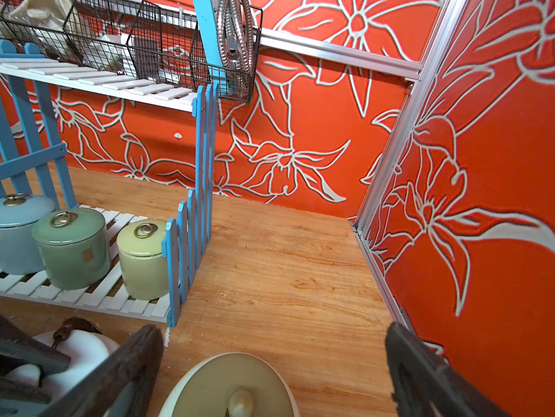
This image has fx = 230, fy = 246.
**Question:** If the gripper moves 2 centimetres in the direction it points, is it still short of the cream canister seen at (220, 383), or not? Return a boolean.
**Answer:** true

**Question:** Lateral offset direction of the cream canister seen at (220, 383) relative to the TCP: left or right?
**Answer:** For alignment with the cream canister seen at (220, 383), the direction of travel is left.

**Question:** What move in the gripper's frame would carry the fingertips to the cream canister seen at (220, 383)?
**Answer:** Measured from the fingertips in the gripper frame, the cream canister seen at (220, 383) lies 4.5 centimetres left, 12.7 centimetres down and 5.0 centimetres forward.

